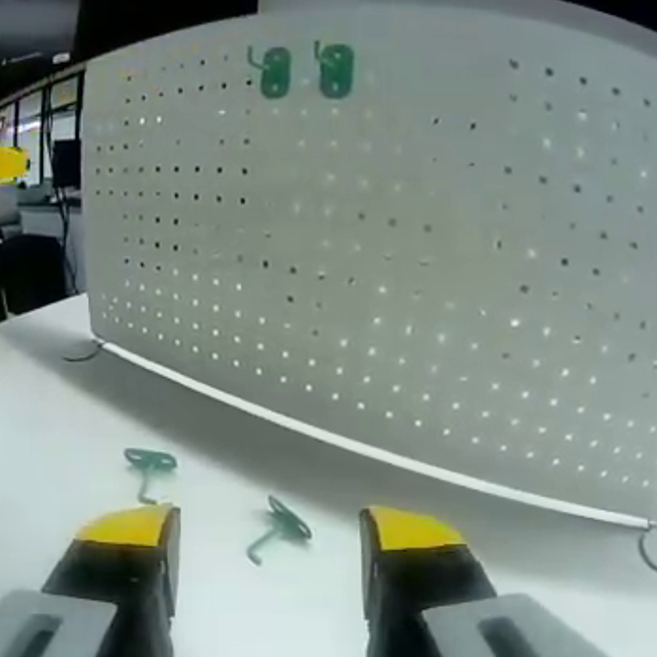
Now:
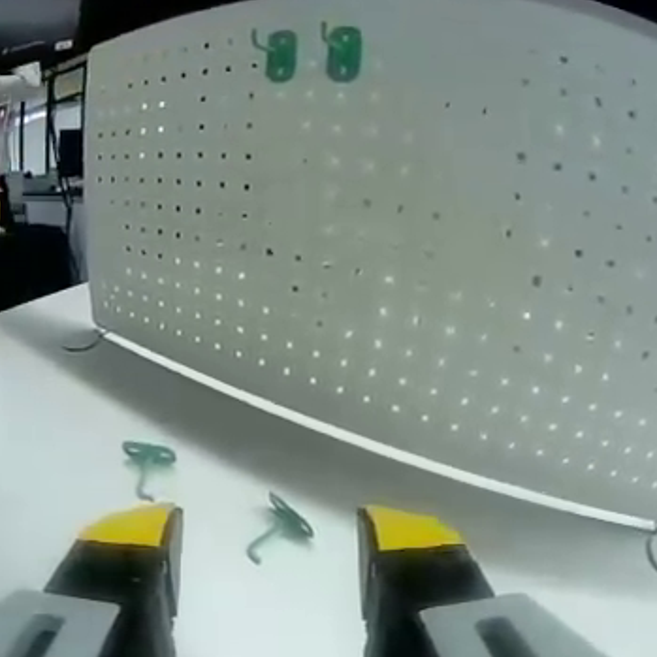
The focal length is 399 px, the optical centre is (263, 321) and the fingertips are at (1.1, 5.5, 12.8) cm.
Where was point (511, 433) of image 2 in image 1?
[502, 436]
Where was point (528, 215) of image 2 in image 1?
[516, 226]
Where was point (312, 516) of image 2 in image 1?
[311, 519]
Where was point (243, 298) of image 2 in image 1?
[240, 309]
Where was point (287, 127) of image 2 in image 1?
[282, 142]
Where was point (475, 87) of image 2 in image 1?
[464, 102]
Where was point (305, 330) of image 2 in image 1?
[301, 339]
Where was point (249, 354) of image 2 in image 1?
[246, 363]
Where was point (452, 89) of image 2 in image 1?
[442, 104]
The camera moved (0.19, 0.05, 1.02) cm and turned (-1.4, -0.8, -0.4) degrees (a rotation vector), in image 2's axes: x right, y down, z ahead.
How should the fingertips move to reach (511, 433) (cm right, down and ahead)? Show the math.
In image 1: (502, 436)
Lens distortion: too large to triangulate
Depth by eye ≈ 25.7 cm
Right of the camera ≈ 19.1 cm
Down from the camera ≈ 8.7 cm
Offset = (right, down, depth) - fingertips = (19.1, 8.7, 25.7) - (1.1, 5.5, 12.8) = (18.0, 3.2, 12.9) cm
Between the fingers? no
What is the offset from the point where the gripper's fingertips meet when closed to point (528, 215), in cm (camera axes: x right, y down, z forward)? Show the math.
In image 1: (516, 226)
Lens distortion: too large to triangulate
Depth by eye ≈ 20.9 cm
Right of the camera ≈ 17.0 cm
Down from the camera ≈ -6.8 cm
Offset = (right, down, depth) - fingertips = (17.0, -6.8, 20.9) - (1.1, 5.5, 12.8) = (15.9, -12.3, 8.1) cm
Between the fingers? no
